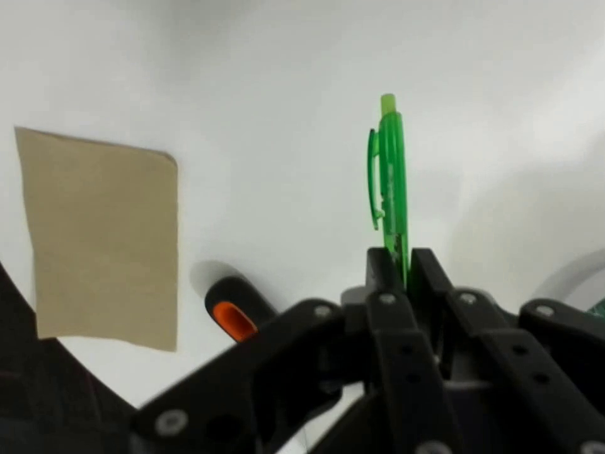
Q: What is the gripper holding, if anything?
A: The gripper is holding a green pen.
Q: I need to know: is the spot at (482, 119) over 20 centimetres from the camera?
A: yes
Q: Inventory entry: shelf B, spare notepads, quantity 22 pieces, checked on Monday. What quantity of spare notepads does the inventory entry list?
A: The entry lists 22 pieces.
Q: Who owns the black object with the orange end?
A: I can't tell who owns it from the photo.
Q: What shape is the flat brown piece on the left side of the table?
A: It is roughly rectangular, with slightly uneven edges.
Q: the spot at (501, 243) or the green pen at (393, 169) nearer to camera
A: the green pen at (393, 169)
